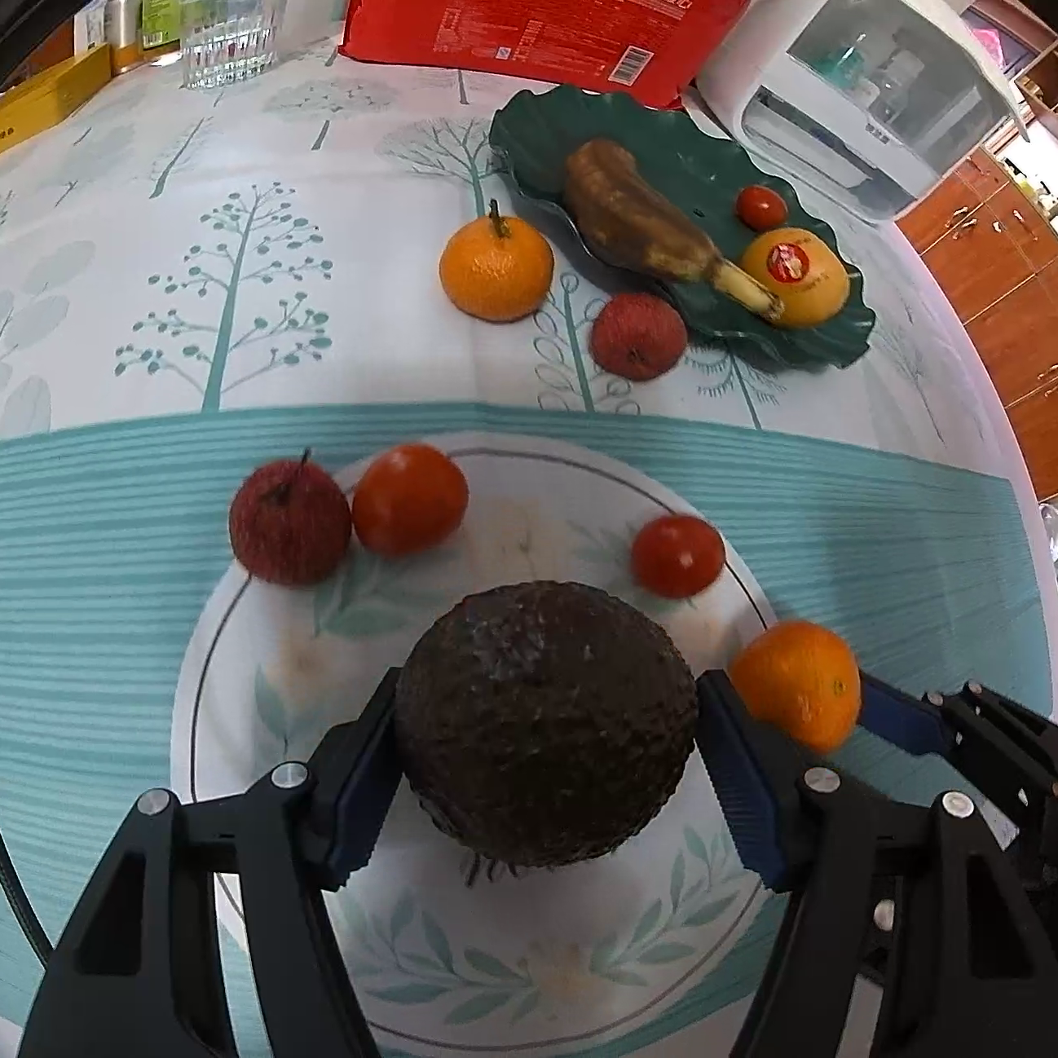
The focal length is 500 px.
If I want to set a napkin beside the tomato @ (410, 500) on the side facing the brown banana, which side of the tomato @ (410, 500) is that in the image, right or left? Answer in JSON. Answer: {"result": "right"}
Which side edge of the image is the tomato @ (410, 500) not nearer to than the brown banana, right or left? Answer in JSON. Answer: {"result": "right"}
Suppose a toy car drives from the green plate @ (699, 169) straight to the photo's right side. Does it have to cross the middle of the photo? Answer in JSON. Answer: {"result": "no"}
